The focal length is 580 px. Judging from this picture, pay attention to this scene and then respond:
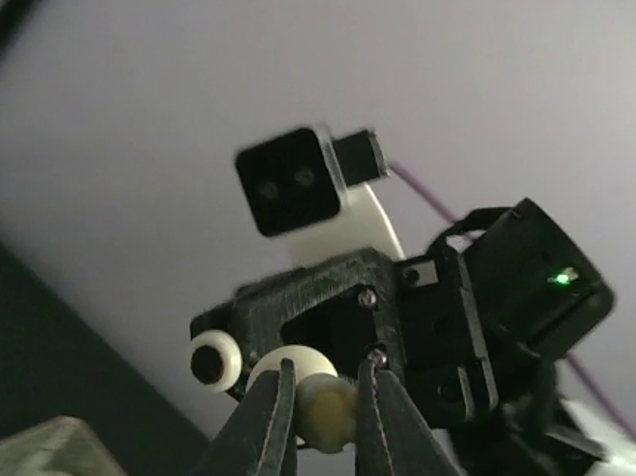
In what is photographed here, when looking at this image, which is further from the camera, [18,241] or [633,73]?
[18,241]

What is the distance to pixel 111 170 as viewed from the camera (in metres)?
0.75

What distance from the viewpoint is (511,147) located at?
25.26 inches

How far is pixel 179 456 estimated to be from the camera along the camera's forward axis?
2.162ft

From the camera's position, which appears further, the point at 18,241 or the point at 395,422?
the point at 18,241

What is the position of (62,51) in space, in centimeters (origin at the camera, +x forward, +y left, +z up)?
(73.8, 33.2, 24.3)

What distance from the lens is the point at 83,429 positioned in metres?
0.53

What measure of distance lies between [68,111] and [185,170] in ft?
0.59

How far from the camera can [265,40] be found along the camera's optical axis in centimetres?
68.2

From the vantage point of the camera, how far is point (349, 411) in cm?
9.1

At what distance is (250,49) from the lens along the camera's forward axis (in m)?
0.69

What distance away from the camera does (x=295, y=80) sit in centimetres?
68.2

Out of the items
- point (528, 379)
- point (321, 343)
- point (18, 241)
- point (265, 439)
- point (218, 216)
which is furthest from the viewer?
point (18, 241)

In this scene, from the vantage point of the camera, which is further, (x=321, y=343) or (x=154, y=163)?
(x=154, y=163)

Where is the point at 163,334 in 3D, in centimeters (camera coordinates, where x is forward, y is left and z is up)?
(76.8, 20.2, -12.6)

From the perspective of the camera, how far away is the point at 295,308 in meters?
0.18

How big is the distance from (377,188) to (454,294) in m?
0.46

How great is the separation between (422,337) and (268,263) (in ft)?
1.67

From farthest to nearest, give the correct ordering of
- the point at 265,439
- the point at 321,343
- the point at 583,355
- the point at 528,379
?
the point at 583,355 > the point at 528,379 > the point at 321,343 > the point at 265,439

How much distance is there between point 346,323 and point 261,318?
0.05 meters

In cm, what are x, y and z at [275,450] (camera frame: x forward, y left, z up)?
(6.8, 0.5, -2.4)

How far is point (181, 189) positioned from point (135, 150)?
8.0 centimetres

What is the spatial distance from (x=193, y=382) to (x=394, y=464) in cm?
74.6
